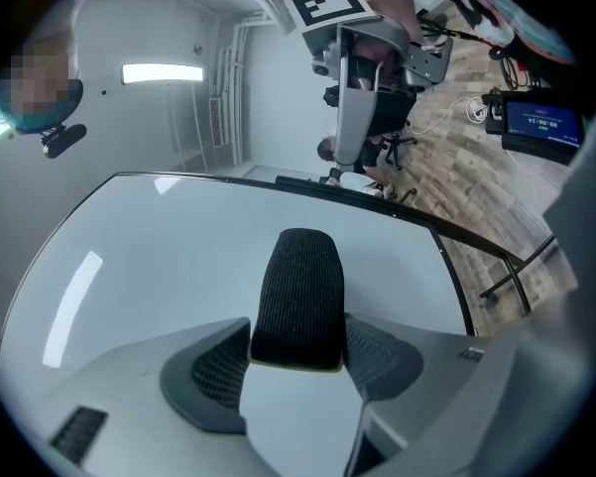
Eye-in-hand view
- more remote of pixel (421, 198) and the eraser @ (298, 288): Pixel (421, 198).
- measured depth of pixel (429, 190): 107.1 centimeters.
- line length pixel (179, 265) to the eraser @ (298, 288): 13.2 centimeters.
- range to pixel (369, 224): 22.1 centimeters.
